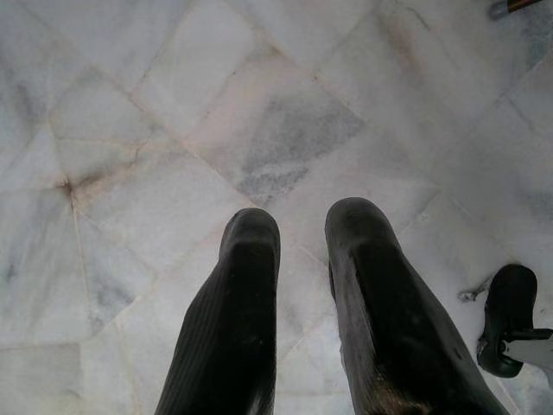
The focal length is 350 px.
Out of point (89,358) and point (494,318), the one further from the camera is point (89,358).
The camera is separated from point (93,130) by 70cm.
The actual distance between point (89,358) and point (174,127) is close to 49cm.
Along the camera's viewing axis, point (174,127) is 68cm out.
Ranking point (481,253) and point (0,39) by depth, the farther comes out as point (0,39).
